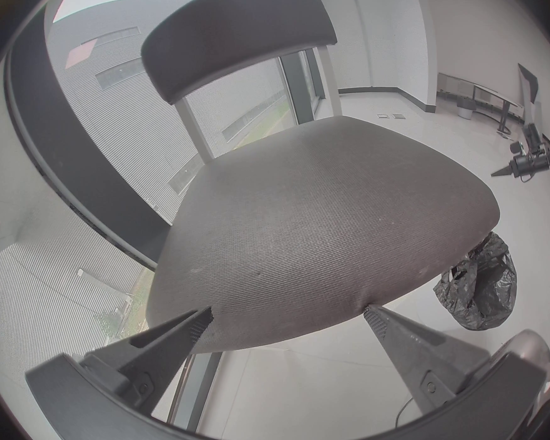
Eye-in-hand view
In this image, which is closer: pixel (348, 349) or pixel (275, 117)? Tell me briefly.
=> Pixel (348, 349), by the look of it.
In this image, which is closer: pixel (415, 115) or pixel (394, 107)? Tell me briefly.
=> Pixel (415, 115), by the look of it.
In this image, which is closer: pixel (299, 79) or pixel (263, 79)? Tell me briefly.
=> Pixel (263, 79), by the look of it.
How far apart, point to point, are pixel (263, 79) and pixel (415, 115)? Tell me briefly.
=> approx 1581 mm
